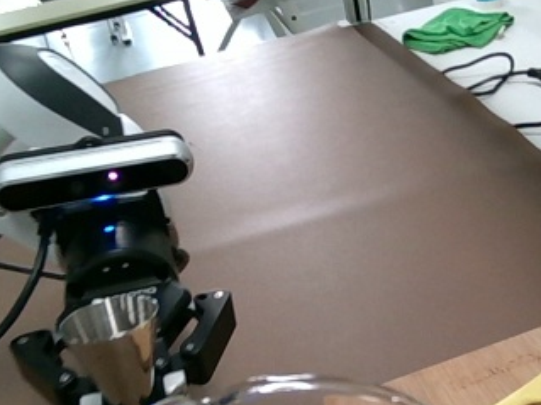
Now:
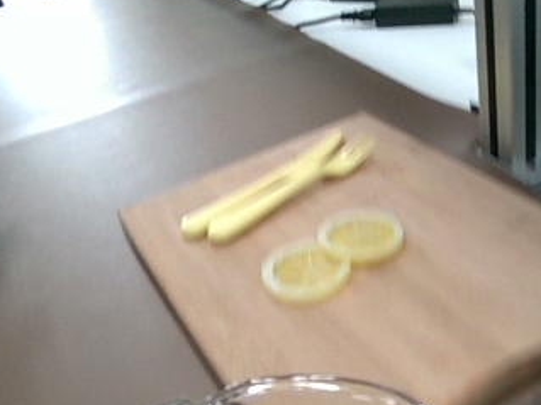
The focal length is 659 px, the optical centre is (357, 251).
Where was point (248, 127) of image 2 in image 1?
[470, 282]
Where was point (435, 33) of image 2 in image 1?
out of view
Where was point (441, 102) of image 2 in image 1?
out of view
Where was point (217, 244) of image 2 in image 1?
out of view
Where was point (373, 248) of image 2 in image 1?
out of view
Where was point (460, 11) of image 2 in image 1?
out of view
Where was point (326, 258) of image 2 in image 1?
out of view
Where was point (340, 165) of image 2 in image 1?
out of view
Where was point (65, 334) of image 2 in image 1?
out of view
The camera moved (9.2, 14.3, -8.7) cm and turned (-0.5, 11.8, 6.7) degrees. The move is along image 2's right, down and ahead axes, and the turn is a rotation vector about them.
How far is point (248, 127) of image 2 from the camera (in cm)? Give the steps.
In image 1: (470, 282)
Lens distortion: small
With the camera's turn undone = (470, 282) rotated by (0.5, -11.8, -6.7) degrees = (336, 271)
Shift in y = 271 - 127 = 144 px
Pixels from centre = 271 - 251 = 20 px
Depth = (focal length * move down - pixels from centre * move ahead) / shift = (659 * 14.3 - 20 * (-8.7)) / 144 = (9423.7 - (-174)) / 144 = 9597.7 / 144 = 66.7 cm
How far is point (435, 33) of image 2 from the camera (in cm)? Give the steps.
In image 1: out of view, so can't triangulate
Depth: about 83.9 cm
